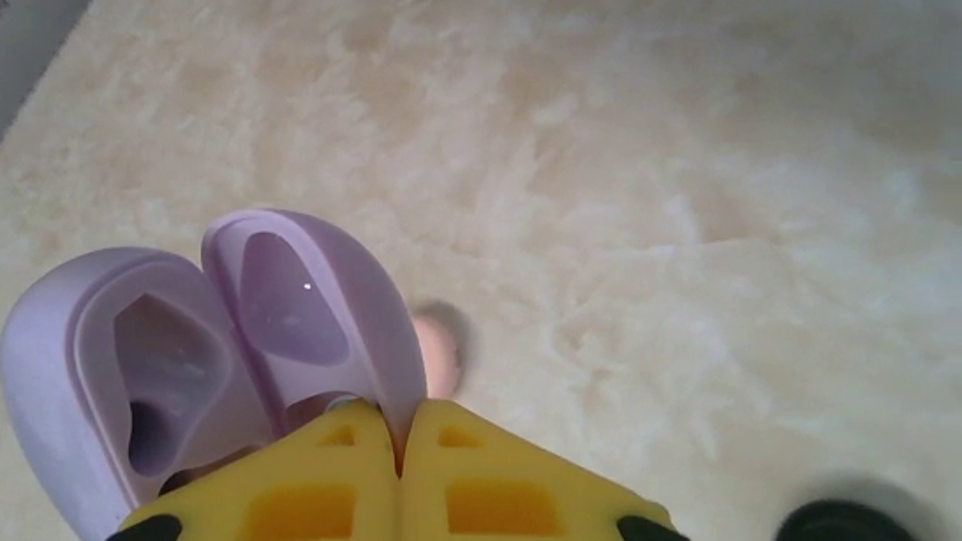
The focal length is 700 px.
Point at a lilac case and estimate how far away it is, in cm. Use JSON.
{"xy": [148, 369], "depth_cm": 8.2}
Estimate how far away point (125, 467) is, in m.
0.074
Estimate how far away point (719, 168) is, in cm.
32.1
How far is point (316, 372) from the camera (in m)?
0.088
